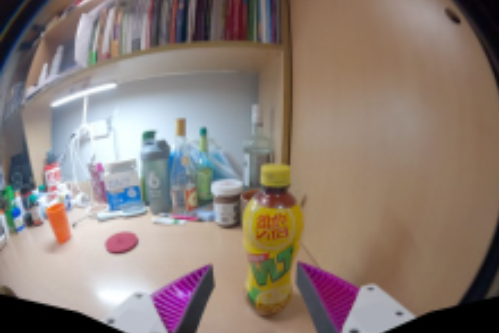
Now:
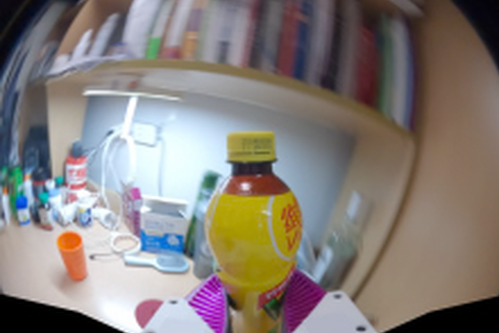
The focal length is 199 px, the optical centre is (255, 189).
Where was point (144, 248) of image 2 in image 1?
[112, 208]
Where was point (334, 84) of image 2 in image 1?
[208, 37]
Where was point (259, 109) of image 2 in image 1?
[179, 79]
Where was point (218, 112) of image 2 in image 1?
[149, 91]
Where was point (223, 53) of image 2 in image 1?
[135, 46]
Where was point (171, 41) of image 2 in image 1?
[104, 50]
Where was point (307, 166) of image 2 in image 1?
[228, 110]
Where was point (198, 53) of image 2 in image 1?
[120, 51]
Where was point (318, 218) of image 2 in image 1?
hidden
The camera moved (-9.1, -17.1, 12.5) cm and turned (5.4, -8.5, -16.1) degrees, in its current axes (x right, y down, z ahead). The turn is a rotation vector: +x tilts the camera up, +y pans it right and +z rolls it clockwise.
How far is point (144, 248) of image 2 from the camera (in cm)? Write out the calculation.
Same point in image 1: (112, 208)
Lens distortion: too large to triangulate
Depth ≈ 46.7 cm
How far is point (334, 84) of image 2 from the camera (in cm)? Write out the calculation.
Same point in image 1: (208, 37)
Lens distortion: too large to triangulate
Depth ≈ 28.1 cm
